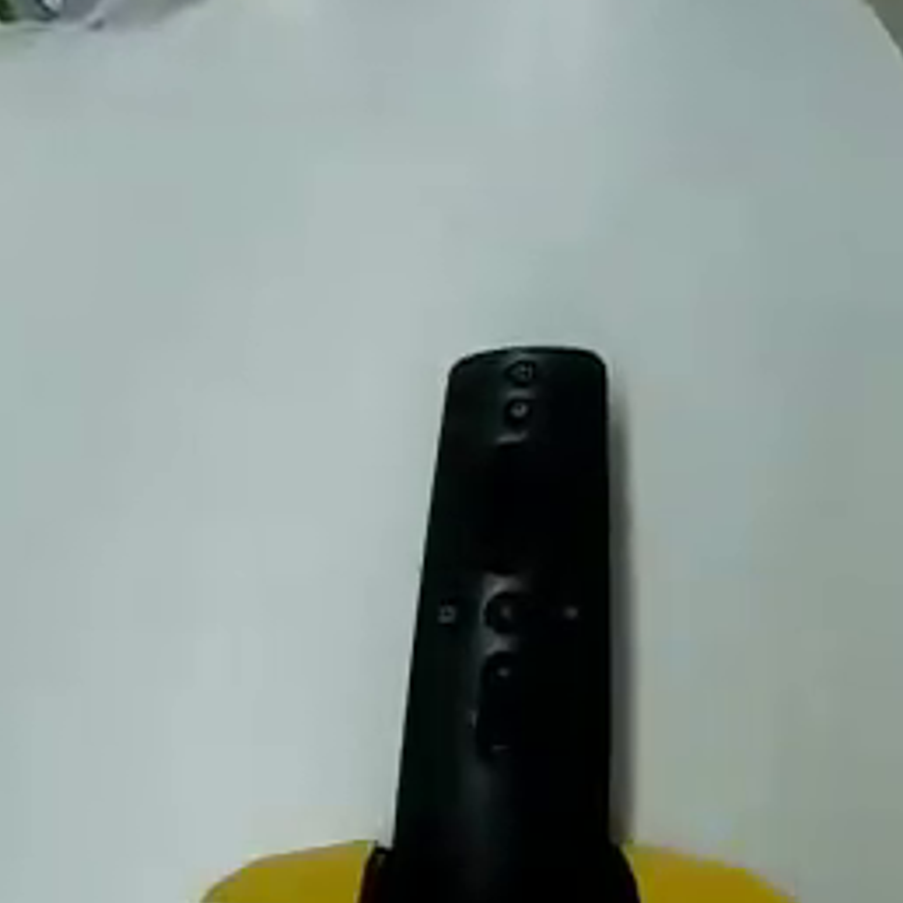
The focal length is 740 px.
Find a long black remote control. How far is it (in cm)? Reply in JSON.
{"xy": [491, 890], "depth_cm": 9.8}
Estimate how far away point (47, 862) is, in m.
0.121
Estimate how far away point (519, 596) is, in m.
0.123
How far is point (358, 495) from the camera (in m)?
0.170
